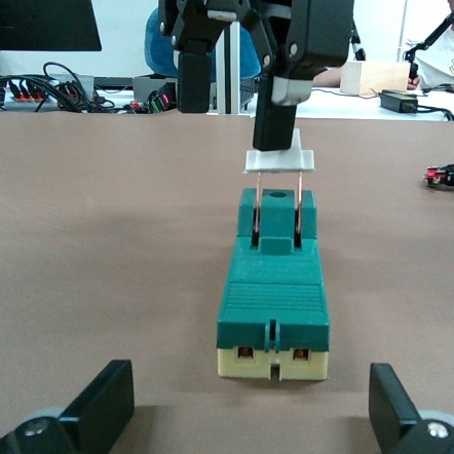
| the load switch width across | 4 centimetres |
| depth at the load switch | 17 centimetres |
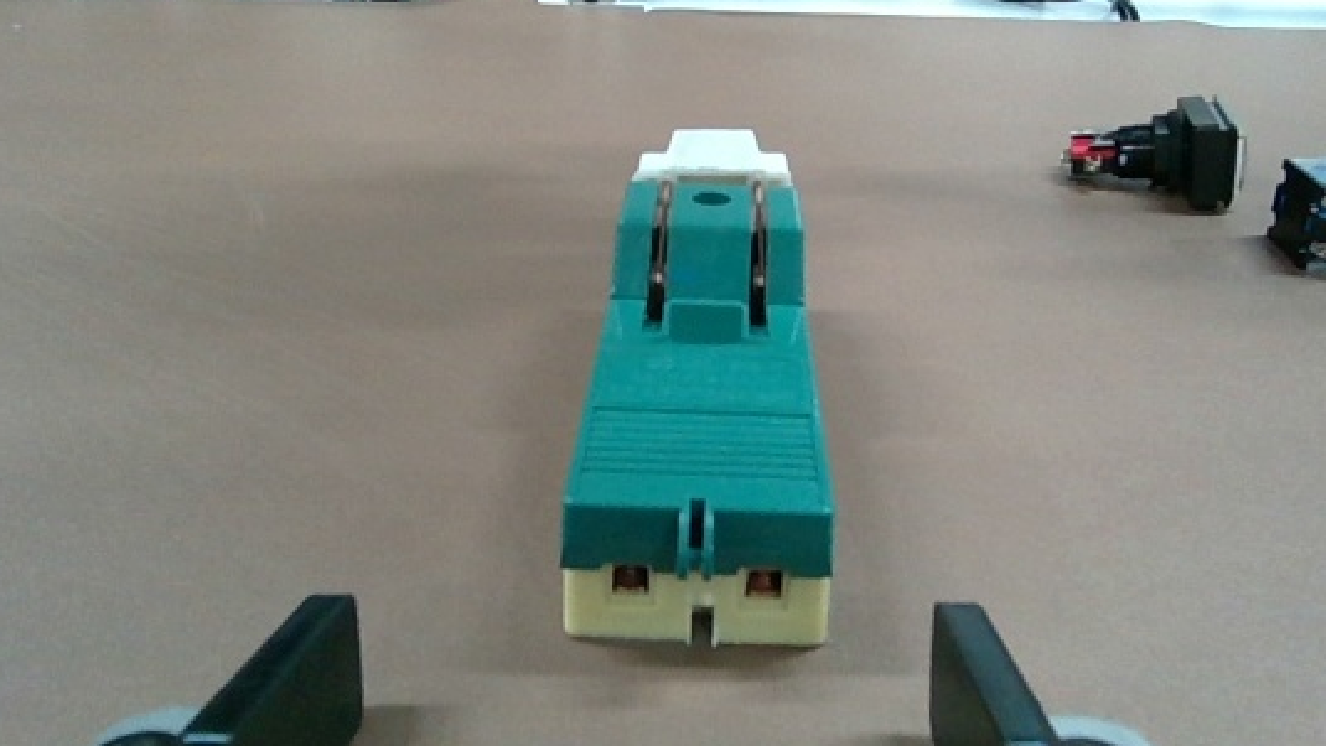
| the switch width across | 4 centimetres |
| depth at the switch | 17 centimetres |
